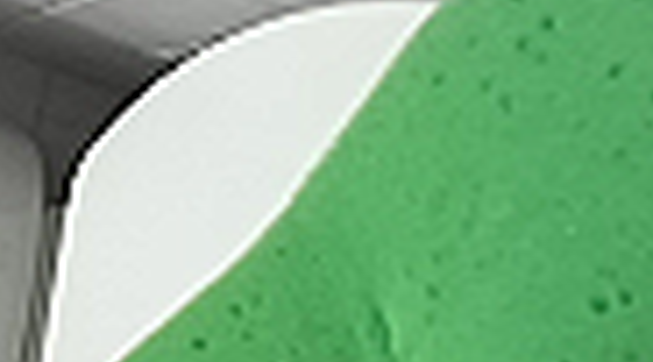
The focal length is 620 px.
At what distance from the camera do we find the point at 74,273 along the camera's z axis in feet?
1.356

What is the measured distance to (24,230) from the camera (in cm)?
42.3

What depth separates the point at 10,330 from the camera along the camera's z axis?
1.335 feet

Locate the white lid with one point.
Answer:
(216, 209)

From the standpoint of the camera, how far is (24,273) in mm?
418

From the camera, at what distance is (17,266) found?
416 mm

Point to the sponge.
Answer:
(649, 237)
